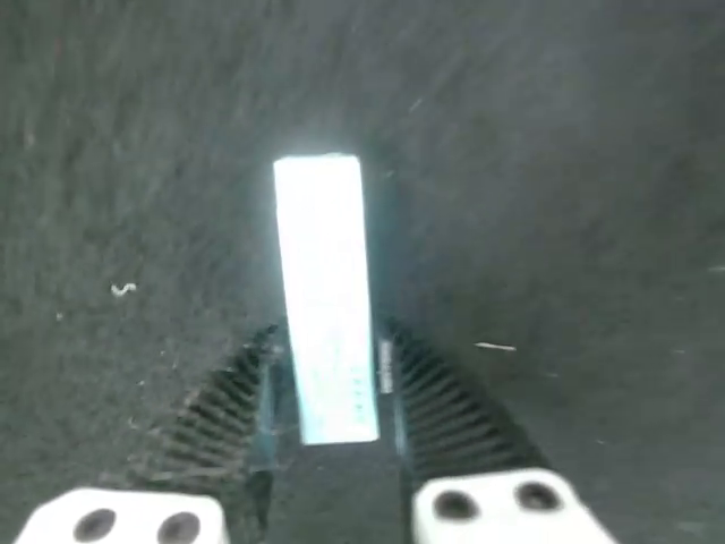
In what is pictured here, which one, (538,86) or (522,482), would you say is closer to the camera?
(522,482)

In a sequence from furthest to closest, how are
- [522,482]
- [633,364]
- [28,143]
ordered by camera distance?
[633,364]
[28,143]
[522,482]

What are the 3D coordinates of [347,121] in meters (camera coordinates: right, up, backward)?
(-0.002, 0.030, -0.110)

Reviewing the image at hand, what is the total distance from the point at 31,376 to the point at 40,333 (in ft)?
0.040

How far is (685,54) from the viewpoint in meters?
0.111

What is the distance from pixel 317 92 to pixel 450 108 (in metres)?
0.028

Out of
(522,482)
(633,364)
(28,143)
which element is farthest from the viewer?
(633,364)

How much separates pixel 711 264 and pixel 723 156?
0.087 ft

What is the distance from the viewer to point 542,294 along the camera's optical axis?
0.415 ft

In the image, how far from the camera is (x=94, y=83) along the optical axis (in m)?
0.104

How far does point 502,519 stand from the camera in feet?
0.236

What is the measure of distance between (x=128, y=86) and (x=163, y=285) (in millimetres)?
43

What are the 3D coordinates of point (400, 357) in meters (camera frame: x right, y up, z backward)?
(0.010, -0.020, -0.111)

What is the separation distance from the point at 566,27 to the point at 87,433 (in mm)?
146

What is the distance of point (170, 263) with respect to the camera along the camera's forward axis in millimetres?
117

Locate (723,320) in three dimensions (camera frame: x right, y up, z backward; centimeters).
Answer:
(9.4, -1.4, -13.2)

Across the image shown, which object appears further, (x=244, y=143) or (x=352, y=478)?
(x=352, y=478)

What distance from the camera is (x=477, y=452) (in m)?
0.087

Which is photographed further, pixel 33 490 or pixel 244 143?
pixel 33 490

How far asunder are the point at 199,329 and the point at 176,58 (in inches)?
2.37

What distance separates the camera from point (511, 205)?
0.119 meters

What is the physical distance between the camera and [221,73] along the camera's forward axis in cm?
10.5

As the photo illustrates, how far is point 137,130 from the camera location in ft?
0.353
